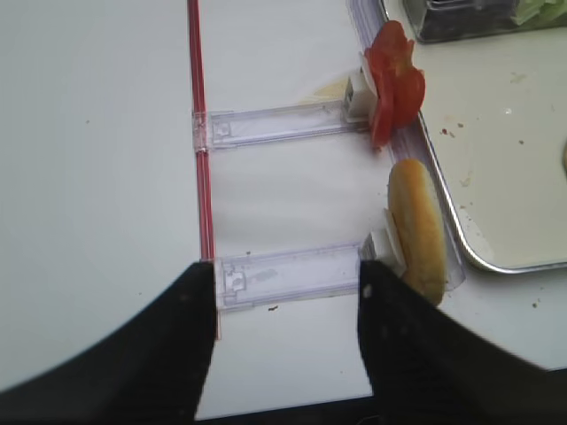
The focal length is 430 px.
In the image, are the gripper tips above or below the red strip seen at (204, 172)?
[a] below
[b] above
[a]
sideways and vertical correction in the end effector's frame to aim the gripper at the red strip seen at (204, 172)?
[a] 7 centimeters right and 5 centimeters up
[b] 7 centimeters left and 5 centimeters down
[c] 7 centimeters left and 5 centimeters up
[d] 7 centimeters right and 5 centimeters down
[b]
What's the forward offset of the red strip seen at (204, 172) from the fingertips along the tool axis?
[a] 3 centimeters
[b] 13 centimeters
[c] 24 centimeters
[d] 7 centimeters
[c]
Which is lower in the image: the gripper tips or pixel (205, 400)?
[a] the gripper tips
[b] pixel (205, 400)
[b]
